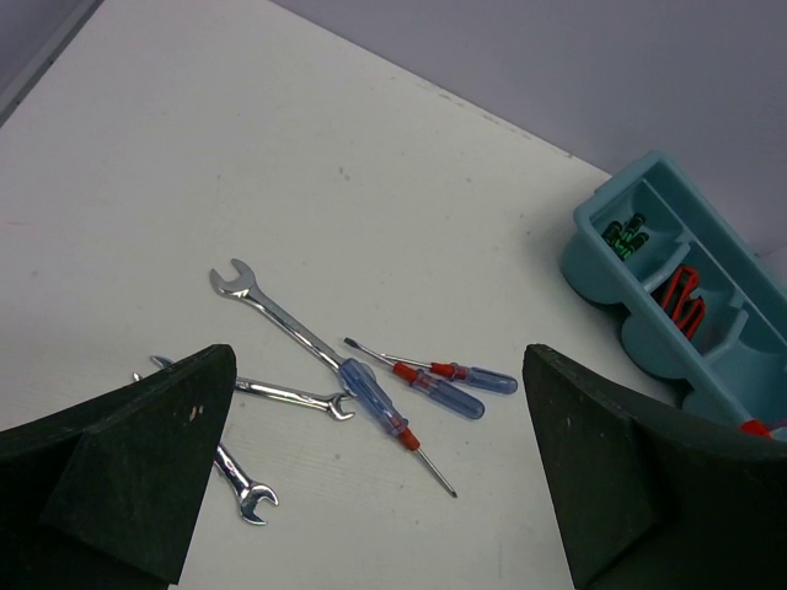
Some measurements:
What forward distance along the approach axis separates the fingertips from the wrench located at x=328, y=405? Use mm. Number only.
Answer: 116
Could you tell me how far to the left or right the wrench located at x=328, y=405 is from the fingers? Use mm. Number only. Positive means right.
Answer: -54
